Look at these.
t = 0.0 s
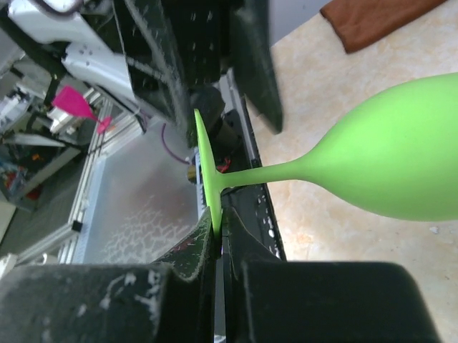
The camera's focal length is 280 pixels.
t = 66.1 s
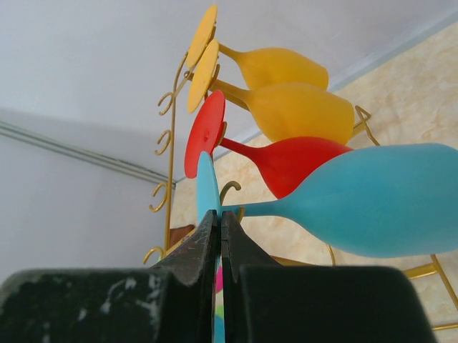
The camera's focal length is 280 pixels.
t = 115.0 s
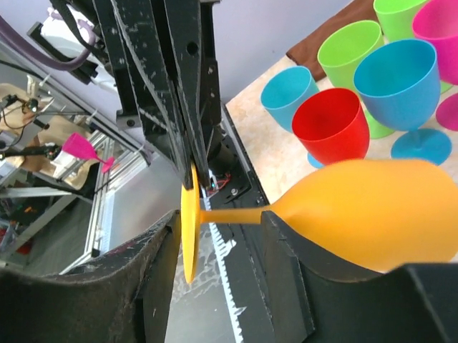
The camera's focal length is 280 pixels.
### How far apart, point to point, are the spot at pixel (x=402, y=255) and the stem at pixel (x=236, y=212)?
approx. 10.0 centimeters

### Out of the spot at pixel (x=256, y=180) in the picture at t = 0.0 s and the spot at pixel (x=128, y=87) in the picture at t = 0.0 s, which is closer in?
the spot at pixel (x=256, y=180) in the picture at t = 0.0 s

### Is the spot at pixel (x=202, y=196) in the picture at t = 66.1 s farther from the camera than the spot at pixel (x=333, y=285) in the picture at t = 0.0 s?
yes

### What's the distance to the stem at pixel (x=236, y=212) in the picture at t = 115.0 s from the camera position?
approx. 17.5 centimeters

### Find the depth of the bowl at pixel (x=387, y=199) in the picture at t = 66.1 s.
approx. 16.0 centimeters

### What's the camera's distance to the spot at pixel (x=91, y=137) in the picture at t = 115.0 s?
approx. 137.0 centimeters

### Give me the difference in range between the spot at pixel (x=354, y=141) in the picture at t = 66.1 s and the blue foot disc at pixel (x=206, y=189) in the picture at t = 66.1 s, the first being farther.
approx. 34.0 centimeters

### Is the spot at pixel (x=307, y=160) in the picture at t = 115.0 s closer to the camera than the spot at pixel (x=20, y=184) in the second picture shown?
yes

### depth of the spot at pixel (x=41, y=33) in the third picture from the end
approx. 39.3 centimeters

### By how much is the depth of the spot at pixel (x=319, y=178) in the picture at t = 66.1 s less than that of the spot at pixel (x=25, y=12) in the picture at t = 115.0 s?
44.9 centimeters

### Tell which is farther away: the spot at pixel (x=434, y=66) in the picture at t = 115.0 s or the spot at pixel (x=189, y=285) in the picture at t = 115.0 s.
the spot at pixel (x=189, y=285) in the picture at t = 115.0 s

